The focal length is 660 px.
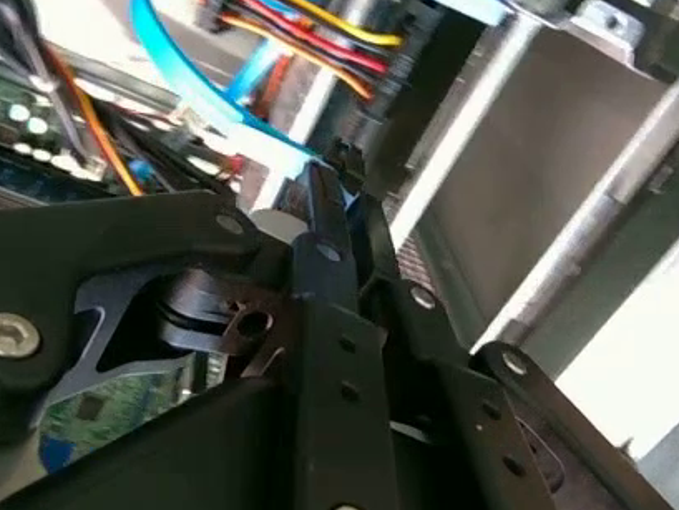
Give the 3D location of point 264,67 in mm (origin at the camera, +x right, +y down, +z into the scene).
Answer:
(-30, -74, 256)

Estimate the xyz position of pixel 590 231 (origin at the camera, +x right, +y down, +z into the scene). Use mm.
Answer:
(69, -6, 188)

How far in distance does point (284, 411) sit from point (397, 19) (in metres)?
0.12

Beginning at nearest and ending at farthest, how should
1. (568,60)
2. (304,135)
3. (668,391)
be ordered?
(304,135), (568,60), (668,391)

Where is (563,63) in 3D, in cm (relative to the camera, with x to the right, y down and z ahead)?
(8.5, -7.3, 25.8)

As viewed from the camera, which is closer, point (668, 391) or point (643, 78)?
point (643, 78)

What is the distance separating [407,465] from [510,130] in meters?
0.22

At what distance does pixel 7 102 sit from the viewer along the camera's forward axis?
11.80 inches

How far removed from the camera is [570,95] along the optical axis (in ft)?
0.80

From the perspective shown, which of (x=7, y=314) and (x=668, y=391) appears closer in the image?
(x=7, y=314)

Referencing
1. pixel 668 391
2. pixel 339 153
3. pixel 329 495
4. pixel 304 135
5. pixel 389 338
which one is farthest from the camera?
pixel 668 391

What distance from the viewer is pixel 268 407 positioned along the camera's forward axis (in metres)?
0.08

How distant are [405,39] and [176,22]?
0.588 ft

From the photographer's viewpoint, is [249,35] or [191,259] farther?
[249,35]

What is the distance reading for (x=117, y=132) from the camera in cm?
26.2

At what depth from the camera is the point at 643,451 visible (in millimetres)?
505

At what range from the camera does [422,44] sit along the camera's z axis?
0.17 meters

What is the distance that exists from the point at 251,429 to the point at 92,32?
0.28 metres

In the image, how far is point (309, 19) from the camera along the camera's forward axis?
0.525ft

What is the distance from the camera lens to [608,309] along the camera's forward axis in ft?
0.64

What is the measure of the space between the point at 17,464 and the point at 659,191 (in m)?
0.17

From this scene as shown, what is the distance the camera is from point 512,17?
0.17m

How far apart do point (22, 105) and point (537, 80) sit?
23.2 centimetres
